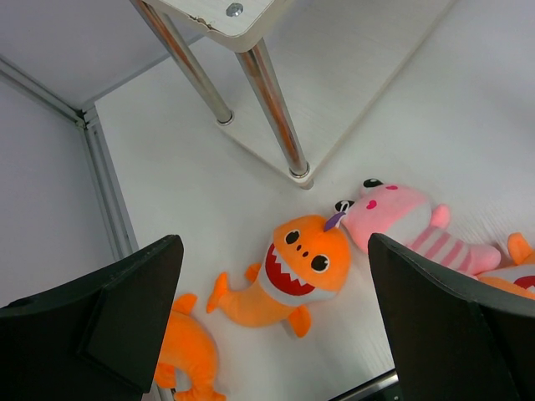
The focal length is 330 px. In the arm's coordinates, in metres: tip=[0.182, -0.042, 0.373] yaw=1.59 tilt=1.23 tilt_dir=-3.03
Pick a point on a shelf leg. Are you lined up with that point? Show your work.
Shelf leg: at (156, 20)
Going straight down, the gripper lands at: (331, 291)
Error right in the picture ≈ -0.142 m
Error up in the picture ≈ 0.254 m
Picture right, in the arm's axes = (cos(yaw), sin(yaw)) = (cos(1.59), sin(1.59)) = (-0.019, 1.000)
Picture up, in the arm's axes = (-sin(yaw), cos(yaw)) = (-1.000, -0.019)
Move = error right * picture right + error up * picture up = -0.142 * (-0.019, 1.000) + 0.254 * (-1.000, -0.019) = (-0.251, -0.147) m
Target = tip + move = (0.182, -0.042) + (-0.251, -0.147) = (-0.069, -0.189) m
Distance to move = sqrt((-0.251)^2 + (-0.147)^2) = 0.291 m
Lined up (within 0.02 m)? 0.291 >= 0.02, so no
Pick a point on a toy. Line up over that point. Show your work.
Toy: at (303, 269)
Going straight down, the gripper lands at: (331, 291)
Error right in the picture ≈ -0.031 m
Error up in the picture ≈ 0.025 m
Picture right, in the arm's axes = (cos(yaw), sin(yaw)) = (cos(1.59), sin(1.59)) = (-0.019, 1.000)
Picture up, in the arm's axes = (-sin(yaw), cos(yaw)) = (-1.000, -0.019)
Move = error right * picture right + error up * picture up = -0.031 * (-0.019, 1.000) + 0.025 * (-1.000, -0.019) = (-0.024, -0.031) m
Target = tip + move = (0.182, -0.042) + (-0.024, -0.031) = (0.158, -0.073) m
Distance to move = sqrt((-0.024)^2 + (-0.031)^2) = 0.039 m
Lined up before the move (within 0.02 m)? 0.039 >= 0.02, so no
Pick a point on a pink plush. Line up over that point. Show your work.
Pink plush: at (394, 210)
Going straight down, the gripper lands at: (331, 291)
Error right in the picture ≈ 0.087 m
Error up in the picture ≈ 0.095 m
Picture right, in the arm's axes = (cos(yaw), sin(yaw)) = (cos(1.59), sin(1.59)) = (-0.019, 1.000)
Picture up, in the arm's axes = (-sin(yaw), cos(yaw)) = (-1.000, -0.019)
Move = error right * picture right + error up * picture up = 0.087 * (-0.019, 1.000) + 0.095 * (-1.000, -0.019) = (-0.097, 0.085) m
Target = tip + move = (0.182, -0.042) + (-0.097, 0.085) = (0.085, 0.043) m
Distance to move = sqrt((-0.097)^2 + 0.085^2) = 0.129 m
Lined up before the move (within 0.02 m)? 0.129 >= 0.02, so no
